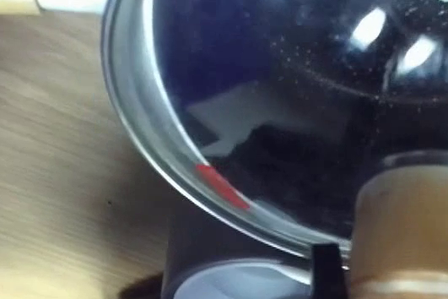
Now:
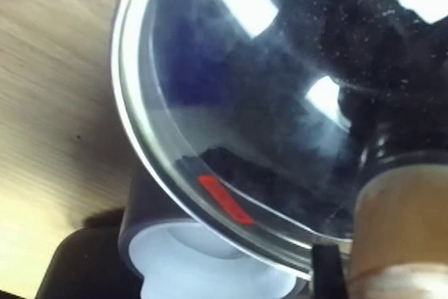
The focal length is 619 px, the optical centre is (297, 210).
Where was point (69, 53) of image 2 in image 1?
[96, 113]
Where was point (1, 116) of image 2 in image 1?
[30, 190]
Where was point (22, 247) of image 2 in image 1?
out of view
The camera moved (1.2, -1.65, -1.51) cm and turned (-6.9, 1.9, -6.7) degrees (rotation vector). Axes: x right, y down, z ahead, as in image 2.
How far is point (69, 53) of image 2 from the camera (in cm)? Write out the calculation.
In image 1: (96, 113)
Lens distortion: small
Without the rotation = (96, 113) rotated by (6.9, -1.9, 6.7) degrees = (85, 8)
Shift in y = 8 - 53 = -45 px
Pixels from centre = 8 - 210 = -202 px
Depth = (focal length * move down - pixels from centre * move ahead) / shift = (619 * (-1.65) - (-202) * (-1.51)) / (-45) = (-1021.35 - 305.02) / (-45) = -1326.37 / (-45) = 29.5 cm
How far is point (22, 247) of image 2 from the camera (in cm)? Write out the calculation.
In image 1: out of view, so can't triangulate
Depth by eye: about 46.5 cm
